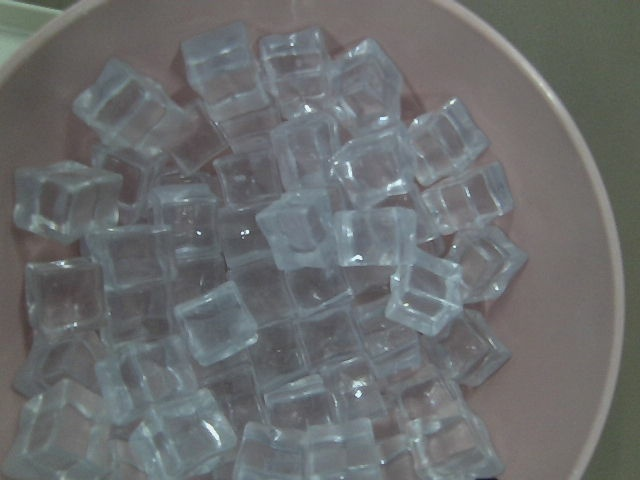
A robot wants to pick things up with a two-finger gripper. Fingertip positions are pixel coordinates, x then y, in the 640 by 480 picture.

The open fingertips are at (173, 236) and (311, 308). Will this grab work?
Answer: No

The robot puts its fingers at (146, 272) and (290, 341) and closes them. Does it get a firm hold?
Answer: Yes

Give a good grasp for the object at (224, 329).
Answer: [[154, 354], [269, 297]]

